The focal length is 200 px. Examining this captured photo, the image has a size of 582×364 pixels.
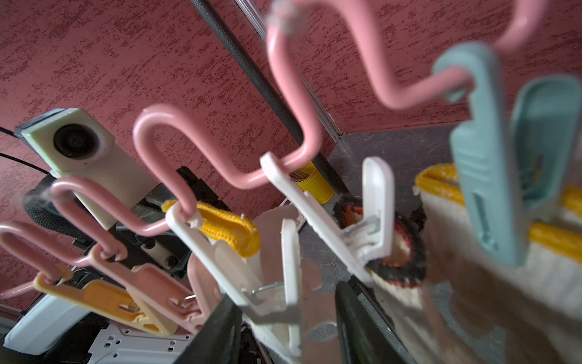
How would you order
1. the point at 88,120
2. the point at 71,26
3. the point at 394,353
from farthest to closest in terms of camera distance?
1. the point at 71,26
2. the point at 88,120
3. the point at 394,353

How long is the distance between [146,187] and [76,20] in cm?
62.7

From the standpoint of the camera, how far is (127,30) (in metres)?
0.551

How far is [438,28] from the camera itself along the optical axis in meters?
0.433

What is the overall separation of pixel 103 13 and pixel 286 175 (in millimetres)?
766

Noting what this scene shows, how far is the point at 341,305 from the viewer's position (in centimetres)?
8.1

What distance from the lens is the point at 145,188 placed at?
18.3 centimetres

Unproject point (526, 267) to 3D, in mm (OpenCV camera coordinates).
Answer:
(89, 31, 75)

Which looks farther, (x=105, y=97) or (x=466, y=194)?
(x=105, y=97)

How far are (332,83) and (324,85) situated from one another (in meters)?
0.041

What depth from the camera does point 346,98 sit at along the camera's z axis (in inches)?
29.63

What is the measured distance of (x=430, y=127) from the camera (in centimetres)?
59.2

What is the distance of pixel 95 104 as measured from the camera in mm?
535

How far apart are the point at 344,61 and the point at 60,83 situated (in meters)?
0.759

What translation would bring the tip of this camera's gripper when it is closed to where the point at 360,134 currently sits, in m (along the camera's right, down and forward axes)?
(0.288, -0.210, 0.705)

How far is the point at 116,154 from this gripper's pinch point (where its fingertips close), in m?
0.159

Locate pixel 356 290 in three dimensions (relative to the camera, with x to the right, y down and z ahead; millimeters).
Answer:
(147, 224, 435)

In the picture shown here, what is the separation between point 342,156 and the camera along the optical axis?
2.613ft

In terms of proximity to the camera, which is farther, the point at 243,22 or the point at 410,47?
the point at 243,22

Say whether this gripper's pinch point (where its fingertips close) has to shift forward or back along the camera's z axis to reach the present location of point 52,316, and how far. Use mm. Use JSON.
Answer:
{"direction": "forward", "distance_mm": 169}

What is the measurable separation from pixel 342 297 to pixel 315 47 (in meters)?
0.736

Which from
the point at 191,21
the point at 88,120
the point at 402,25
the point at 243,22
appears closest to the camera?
the point at 88,120

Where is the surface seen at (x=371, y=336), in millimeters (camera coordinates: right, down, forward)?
(26, 46, 63)

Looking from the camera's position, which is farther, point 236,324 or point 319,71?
point 319,71

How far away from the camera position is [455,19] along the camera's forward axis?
405mm

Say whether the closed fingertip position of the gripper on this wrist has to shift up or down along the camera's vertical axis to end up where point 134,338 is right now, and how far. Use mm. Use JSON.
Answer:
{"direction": "down", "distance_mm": 229}

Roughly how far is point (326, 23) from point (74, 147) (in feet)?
2.119
